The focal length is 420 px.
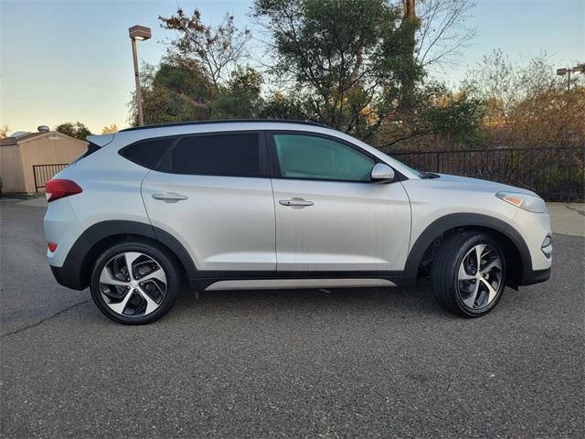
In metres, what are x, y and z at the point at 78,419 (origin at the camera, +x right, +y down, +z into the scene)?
(-1.24, 1.16, 2.46)

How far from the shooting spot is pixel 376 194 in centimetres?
363

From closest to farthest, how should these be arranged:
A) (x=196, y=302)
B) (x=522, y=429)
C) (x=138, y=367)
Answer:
(x=522, y=429), (x=138, y=367), (x=196, y=302)

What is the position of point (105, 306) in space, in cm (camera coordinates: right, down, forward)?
(-163, 76, 369)

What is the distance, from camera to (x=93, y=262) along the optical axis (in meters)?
3.81

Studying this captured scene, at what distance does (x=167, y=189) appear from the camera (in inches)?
143

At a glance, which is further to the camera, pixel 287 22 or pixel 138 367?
pixel 287 22

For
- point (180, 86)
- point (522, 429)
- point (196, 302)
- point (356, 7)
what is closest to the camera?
point (522, 429)

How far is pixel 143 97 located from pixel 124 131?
22.6 metres

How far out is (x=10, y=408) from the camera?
2.60 metres

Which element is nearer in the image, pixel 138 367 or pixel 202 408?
pixel 202 408

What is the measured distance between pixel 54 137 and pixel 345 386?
806 inches

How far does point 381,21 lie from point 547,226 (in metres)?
7.35

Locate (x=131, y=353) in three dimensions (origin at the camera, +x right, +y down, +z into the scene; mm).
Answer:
(-1237, 1027, 3254)

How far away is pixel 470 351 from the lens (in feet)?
10.3

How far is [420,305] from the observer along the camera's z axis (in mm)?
4082

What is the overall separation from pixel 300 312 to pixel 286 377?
1.18 metres

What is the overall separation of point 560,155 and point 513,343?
823cm

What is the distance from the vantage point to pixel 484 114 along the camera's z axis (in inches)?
407

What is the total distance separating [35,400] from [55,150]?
19437mm

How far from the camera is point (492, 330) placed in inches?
137

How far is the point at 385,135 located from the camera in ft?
35.0

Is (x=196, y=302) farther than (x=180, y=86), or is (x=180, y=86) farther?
(x=180, y=86)
